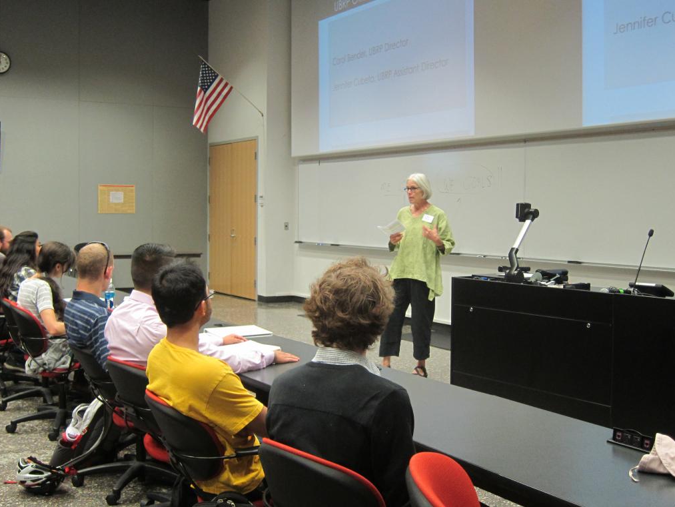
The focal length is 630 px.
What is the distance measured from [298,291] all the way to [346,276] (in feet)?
24.1

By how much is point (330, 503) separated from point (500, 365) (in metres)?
3.06

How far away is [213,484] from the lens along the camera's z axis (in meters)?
1.99

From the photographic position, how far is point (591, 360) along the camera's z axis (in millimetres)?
3604

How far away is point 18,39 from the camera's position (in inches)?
352

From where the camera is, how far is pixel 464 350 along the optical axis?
14.2ft

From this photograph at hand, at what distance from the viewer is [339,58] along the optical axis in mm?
7661

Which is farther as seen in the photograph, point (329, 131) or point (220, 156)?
point (220, 156)

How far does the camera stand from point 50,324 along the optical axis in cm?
358

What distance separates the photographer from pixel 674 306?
316cm

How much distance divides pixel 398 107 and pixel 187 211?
15.4 feet

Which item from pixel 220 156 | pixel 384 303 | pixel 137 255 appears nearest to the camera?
pixel 384 303

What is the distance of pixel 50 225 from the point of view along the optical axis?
30.1 ft

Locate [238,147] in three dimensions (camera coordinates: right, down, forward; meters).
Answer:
(-1.48, -1.57, 9.40)

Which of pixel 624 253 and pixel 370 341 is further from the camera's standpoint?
pixel 624 253

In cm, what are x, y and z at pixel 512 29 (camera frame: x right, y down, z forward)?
(155, -199, 562)

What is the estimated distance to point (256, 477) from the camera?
2.03 m

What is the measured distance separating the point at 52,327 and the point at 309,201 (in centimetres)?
517

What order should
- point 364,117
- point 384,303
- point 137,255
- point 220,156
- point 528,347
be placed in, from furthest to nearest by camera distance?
point 220,156, point 364,117, point 528,347, point 137,255, point 384,303

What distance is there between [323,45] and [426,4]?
6.01 ft

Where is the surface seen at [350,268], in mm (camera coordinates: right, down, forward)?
(33, 39, 1657)

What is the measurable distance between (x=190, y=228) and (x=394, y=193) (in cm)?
441
